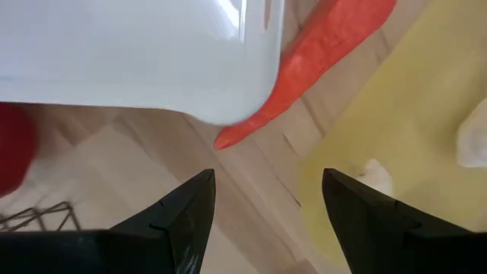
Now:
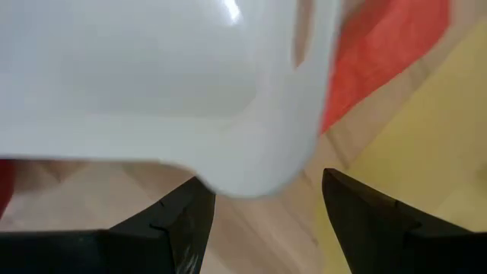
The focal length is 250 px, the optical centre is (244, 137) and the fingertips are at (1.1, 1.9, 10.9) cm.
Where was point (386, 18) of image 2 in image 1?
out of view
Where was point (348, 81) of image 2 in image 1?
[316, 52]
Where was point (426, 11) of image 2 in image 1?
out of view
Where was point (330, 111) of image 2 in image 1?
[302, 77]
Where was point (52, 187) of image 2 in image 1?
[66, 153]
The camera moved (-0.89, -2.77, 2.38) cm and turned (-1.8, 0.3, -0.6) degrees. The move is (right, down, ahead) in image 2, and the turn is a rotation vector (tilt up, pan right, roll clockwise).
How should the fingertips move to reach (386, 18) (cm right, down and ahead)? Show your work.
Match in image 1: out of view, so can't triangulate
Depth ~ 10.6 cm
Right of the camera = (x - centre x) * depth / focal length = (386 - 244) * 10.6 / 250 = 6.0 cm
Down from the camera = (y - centre y) * depth / focal length = (18 - 137) * 10.6 / 250 = -5.0 cm
Offset = (right, down, depth) - fingertips = (6.0, -5.0, 10.6) - (1.1, 1.9, 10.9) = (4.9, -6.9, -0.3) cm
If I closed now, would that point be between the fingertips? no
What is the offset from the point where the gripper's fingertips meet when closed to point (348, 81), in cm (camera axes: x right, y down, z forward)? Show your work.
Match in image 1: (316, 52)
Lens distortion: small
Corrected for the turn = (316, 52) rotated by (1.8, -0.3, 0.6) degrees = (316, 44)
Shift in y = 44 - 81 = -37 px
Pixels from centre = 44 - 137 = -93 px
Depth = (focal length * move down - pixels from centre * move ahead) / shift = (250 * (-2.77) - (-93) * 2.38) / (-37) = (-692.5 - (-221.34)) / (-37) = -471.16 / (-37) = 12.7 cm
Right of the camera = (x - centre x) * depth / focal length = (348 - 244) * 12.7 / 250 = 5.3 cm
Down from the camera = (y - centre y) * depth / focal length = (81 - 137) * 12.7 / 250 = -2.8 cm
Offset = (right, down, depth) - fingertips = (5.3, -2.8, 12.7) - (1.1, 1.9, 10.9) = (4.2, -4.7, 1.8) cm
If I closed now, would that point be between the fingertips? no
